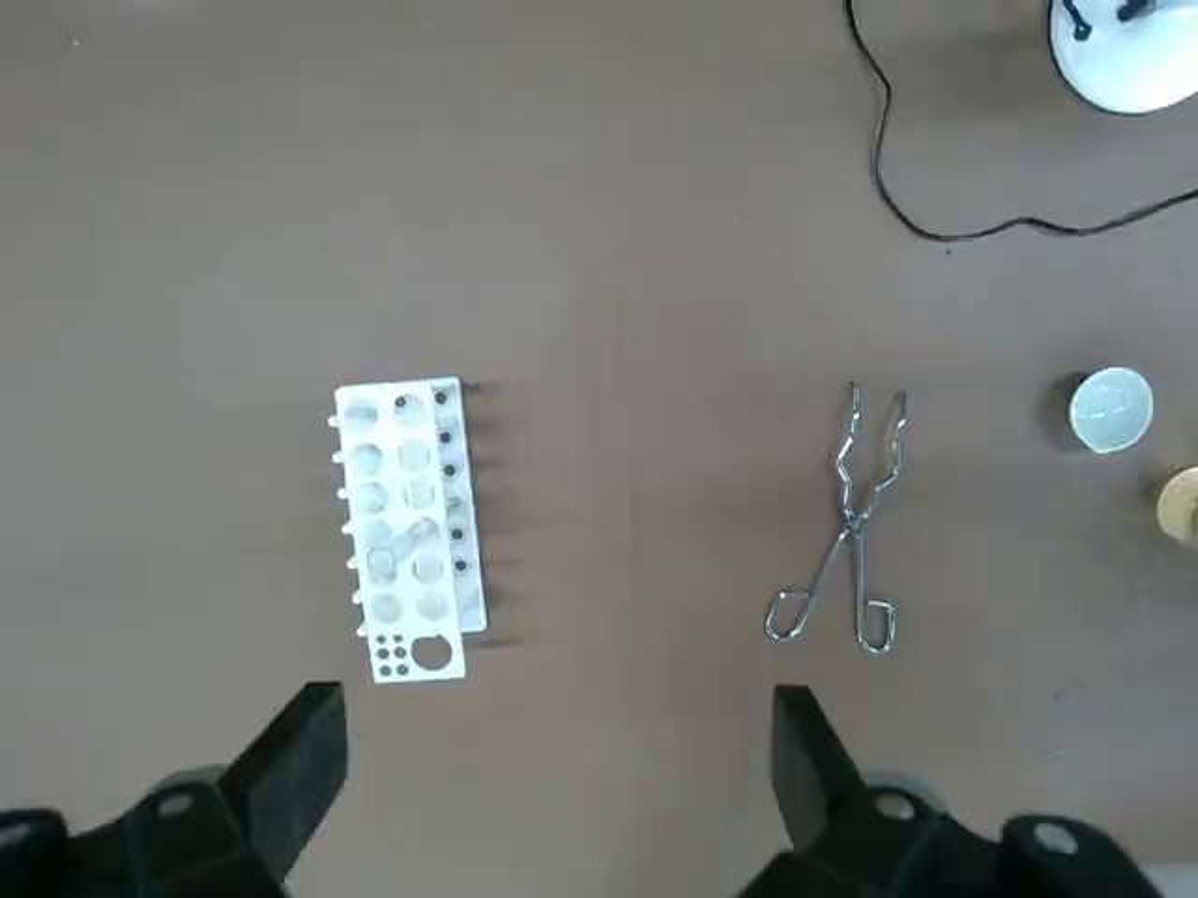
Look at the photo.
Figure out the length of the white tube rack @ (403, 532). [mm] 223 mm.
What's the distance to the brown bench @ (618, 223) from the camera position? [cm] I'd say 58.2 cm.
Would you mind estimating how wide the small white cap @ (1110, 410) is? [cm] Approximately 6.8 cm.
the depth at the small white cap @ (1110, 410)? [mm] I'd estimate 576 mm.
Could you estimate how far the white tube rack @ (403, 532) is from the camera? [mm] Maybe 527 mm.
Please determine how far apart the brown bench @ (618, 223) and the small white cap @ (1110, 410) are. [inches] Around 16.6 in, point to point.
